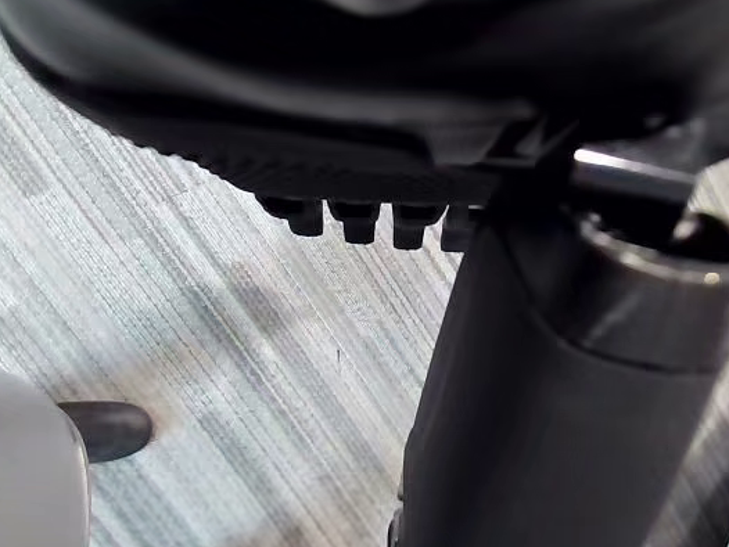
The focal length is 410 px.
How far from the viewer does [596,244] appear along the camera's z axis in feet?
0.149

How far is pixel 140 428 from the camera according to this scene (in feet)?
1.569

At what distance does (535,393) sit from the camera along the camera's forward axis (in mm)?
47

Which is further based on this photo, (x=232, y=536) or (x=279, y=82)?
(x=232, y=536)

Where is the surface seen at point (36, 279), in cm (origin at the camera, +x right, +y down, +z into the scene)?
(-36.4, 0.7, 48.6)

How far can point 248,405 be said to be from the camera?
528mm

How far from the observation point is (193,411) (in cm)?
51.0

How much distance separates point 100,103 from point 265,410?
52.5 cm

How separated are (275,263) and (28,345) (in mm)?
279

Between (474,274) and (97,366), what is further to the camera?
(97,366)

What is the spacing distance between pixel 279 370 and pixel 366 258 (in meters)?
0.194

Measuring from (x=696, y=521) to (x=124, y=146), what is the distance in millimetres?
1161

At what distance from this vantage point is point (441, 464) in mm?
58

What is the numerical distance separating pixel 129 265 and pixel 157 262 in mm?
29

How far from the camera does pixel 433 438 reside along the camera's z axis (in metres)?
0.059

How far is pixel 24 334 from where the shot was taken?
477mm

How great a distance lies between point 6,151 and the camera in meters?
0.491

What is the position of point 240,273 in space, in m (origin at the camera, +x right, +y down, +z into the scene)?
(-0.159, 0.000, 0.542)

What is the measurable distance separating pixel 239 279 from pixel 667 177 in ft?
1.750

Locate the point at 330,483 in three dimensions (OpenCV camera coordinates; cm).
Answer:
(-4.6, 28.4, 54.4)

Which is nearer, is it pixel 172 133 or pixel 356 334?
pixel 172 133
